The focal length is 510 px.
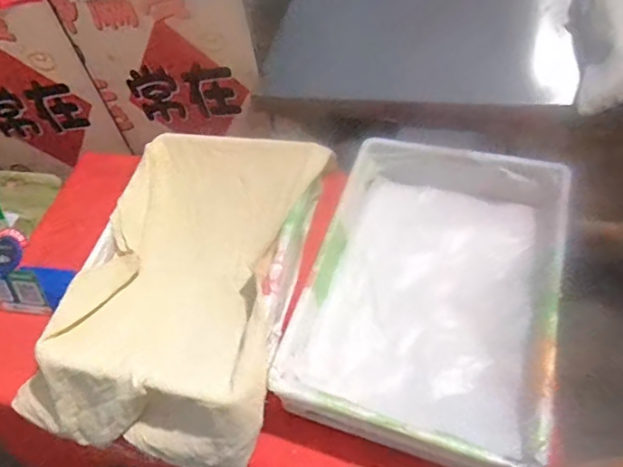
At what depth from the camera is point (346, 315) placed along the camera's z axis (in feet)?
3.27

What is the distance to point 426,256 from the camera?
43.60 inches

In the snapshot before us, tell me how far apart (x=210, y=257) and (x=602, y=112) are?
95.2 cm

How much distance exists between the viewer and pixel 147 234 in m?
1.16

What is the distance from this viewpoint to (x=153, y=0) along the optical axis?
1.28 m

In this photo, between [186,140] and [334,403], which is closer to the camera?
[334,403]

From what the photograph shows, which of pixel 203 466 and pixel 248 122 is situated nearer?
pixel 203 466

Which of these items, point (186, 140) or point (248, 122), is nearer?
point (186, 140)

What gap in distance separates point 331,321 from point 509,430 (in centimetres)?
34.3

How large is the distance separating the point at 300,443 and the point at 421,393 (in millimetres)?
231

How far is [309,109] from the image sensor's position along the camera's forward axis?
1489 mm

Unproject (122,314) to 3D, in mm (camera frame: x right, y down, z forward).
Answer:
(-390, 167, 1028)

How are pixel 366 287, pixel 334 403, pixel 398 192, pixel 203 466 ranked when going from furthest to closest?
pixel 398 192, pixel 366 287, pixel 203 466, pixel 334 403

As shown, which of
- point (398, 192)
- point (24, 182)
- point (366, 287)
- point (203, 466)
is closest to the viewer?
point (203, 466)

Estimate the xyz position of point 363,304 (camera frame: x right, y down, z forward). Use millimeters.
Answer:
(101, 141, 1028)

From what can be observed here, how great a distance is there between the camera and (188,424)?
87.3 centimetres

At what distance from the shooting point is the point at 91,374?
2.862ft

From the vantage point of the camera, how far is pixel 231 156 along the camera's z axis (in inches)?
47.34

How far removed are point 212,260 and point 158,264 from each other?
0.12m

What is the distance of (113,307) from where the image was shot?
1054mm

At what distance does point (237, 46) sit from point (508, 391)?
3.420 ft

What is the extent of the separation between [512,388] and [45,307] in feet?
3.16

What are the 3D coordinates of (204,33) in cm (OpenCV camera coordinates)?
(-28.8, -53.3, 134.4)
